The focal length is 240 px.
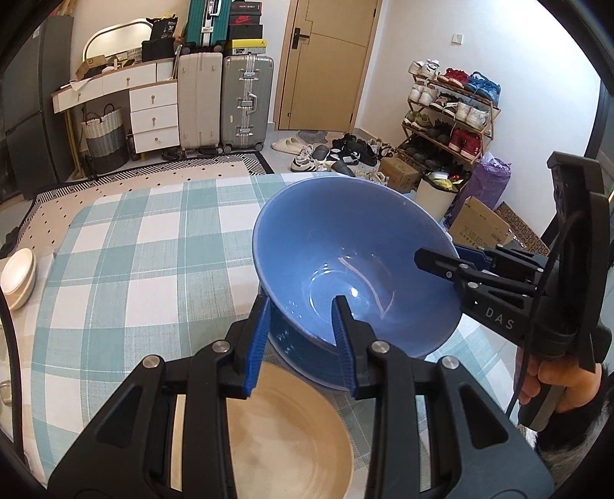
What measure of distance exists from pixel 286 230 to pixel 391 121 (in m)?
2.692

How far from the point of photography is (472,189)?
1.336 m

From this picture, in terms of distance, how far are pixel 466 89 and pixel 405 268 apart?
1.837 meters

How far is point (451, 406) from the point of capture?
0.147 ft

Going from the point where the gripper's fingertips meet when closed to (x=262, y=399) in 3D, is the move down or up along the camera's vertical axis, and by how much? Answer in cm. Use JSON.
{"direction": "down", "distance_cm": 15.1}

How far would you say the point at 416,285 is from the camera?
0.212 m

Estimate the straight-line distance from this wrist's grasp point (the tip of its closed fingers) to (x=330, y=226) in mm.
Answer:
131

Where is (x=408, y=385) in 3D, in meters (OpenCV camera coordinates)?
(0.034, 0.045, 0.057)

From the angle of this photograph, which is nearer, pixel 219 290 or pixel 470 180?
pixel 219 290

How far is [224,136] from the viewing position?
6.001ft

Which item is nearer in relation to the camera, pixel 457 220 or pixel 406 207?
pixel 406 207

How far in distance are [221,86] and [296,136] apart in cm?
112.9

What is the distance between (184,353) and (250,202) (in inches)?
14.22

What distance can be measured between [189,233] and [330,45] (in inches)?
106.35

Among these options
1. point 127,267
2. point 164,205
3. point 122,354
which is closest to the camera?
point 122,354

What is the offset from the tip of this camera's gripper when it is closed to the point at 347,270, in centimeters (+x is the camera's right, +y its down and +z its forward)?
(5.1, -0.2, 12.2)

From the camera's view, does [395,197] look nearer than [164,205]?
Yes

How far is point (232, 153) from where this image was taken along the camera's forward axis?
1939 millimetres

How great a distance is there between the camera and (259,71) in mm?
1503

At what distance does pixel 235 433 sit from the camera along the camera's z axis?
0.191 meters

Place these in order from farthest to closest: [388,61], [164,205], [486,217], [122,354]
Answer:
[388,61] → [486,217] → [164,205] → [122,354]

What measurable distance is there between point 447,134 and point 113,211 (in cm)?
213.6

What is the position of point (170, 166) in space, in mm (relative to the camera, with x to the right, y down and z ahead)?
(-1065, -603, 1659)

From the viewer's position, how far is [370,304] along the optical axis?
0.233 metres

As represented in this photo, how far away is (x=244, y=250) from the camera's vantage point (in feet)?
1.380

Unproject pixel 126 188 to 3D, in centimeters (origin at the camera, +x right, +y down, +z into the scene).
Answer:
(-130.3, -38.8, 137.6)

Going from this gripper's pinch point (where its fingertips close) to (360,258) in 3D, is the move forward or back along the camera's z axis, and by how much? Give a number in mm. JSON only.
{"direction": "forward", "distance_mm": 125}
